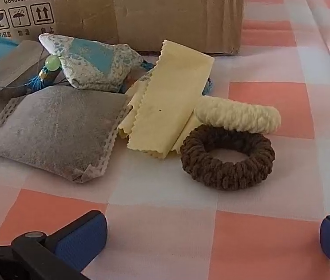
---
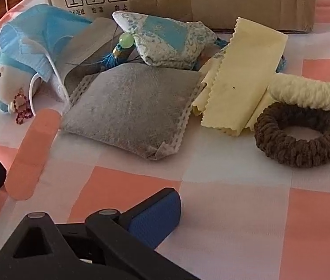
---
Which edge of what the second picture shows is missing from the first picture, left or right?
left
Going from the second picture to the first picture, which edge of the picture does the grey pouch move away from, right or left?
right
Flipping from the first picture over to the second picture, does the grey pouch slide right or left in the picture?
right
